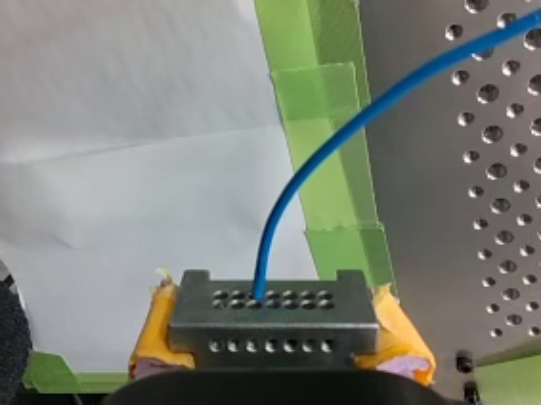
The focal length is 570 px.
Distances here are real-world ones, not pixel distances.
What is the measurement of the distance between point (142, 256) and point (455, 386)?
220 millimetres

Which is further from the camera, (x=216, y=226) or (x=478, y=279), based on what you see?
(x=216, y=226)

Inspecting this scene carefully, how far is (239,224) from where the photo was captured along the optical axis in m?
0.332

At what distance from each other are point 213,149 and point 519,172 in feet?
0.497

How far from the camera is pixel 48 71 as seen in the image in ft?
1.032

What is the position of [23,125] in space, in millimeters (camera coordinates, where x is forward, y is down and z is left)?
(346, -46, 148)

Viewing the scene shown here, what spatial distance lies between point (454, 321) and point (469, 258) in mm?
50

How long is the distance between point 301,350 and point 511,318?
0.861 feet

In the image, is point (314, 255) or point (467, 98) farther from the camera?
point (314, 255)

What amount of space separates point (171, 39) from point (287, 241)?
0.415 ft

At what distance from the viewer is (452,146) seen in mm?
271

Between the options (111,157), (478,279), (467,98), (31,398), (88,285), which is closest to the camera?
(467,98)

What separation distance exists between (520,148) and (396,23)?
83mm

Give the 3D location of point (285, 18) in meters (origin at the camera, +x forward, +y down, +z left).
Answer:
(0.254, -0.080, -0.007)

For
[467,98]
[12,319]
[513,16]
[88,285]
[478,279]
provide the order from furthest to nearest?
[12,319]
[88,285]
[478,279]
[467,98]
[513,16]

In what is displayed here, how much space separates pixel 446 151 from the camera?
0.898 feet

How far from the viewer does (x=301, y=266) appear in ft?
1.110

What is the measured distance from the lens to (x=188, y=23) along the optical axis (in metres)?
0.270

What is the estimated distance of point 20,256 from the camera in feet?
1.402

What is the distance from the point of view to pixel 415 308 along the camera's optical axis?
33.8 cm

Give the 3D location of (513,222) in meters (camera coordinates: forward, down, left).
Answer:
(0.288, 0.010, -0.120)

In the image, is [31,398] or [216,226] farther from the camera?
[31,398]

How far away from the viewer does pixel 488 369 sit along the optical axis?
0.350m
